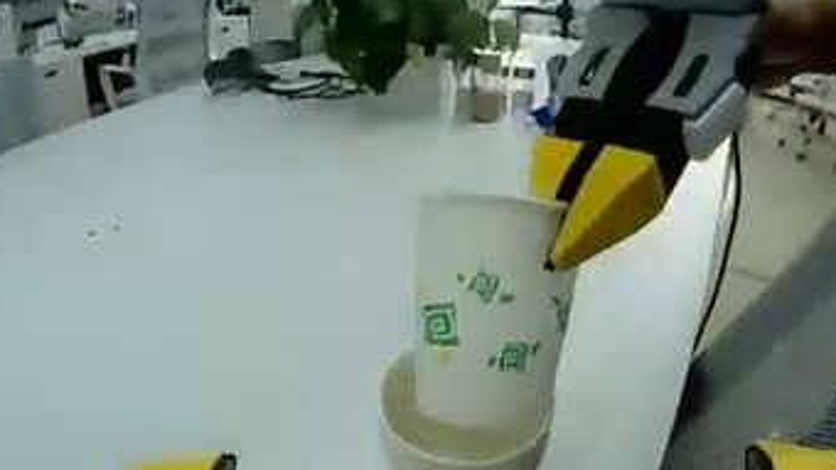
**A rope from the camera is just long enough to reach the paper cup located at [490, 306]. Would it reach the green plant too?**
no

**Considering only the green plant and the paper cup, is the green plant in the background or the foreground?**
the background

